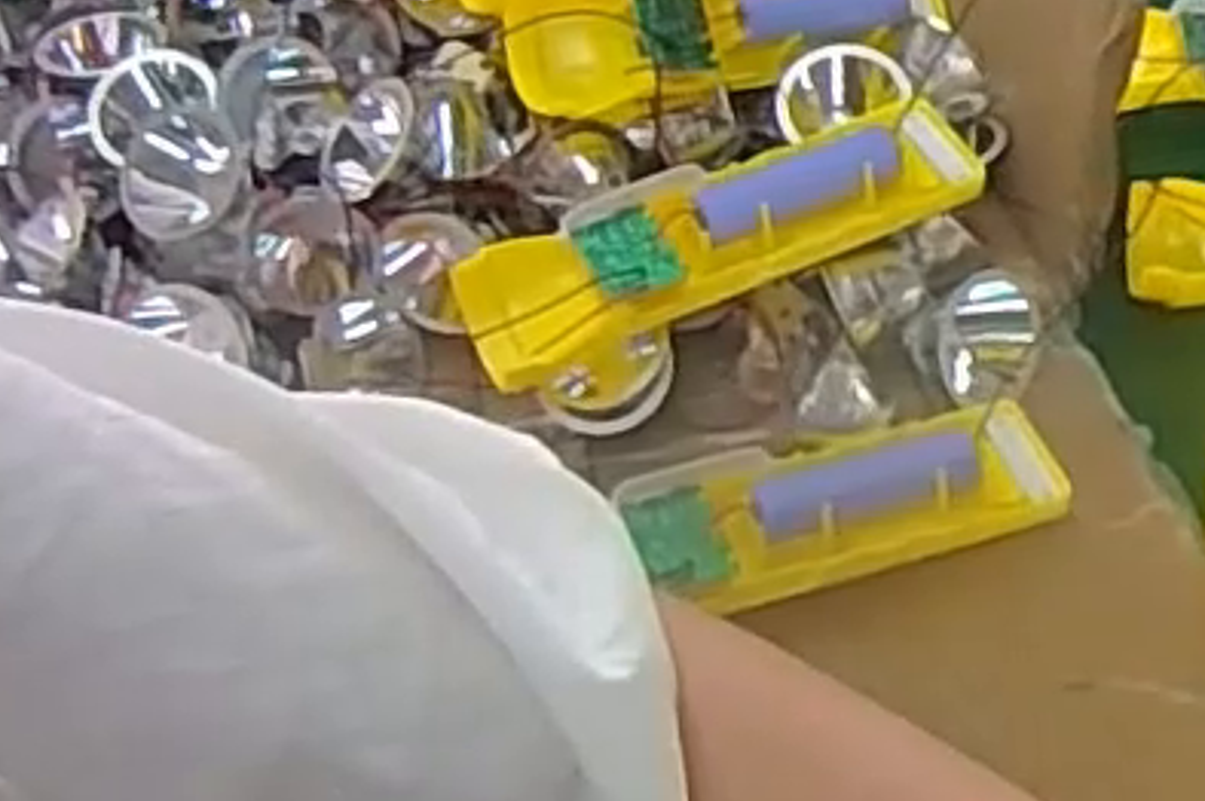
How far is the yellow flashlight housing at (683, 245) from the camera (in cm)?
52.6
